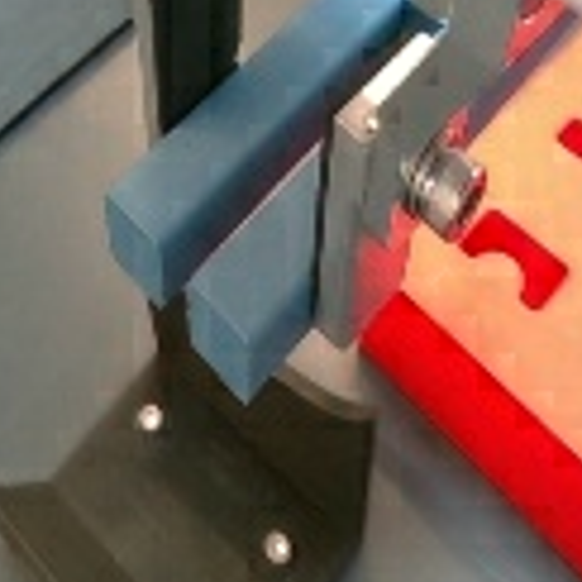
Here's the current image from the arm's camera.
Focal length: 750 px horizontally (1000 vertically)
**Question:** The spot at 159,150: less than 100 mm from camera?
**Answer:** no

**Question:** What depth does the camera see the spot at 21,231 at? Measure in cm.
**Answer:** 41.0 cm

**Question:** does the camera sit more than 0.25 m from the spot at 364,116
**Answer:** no

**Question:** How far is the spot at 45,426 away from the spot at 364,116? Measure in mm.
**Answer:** 278 mm

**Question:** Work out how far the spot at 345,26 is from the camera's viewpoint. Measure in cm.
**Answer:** 16.3 cm

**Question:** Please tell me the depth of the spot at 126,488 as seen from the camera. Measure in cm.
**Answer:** 32.2 cm

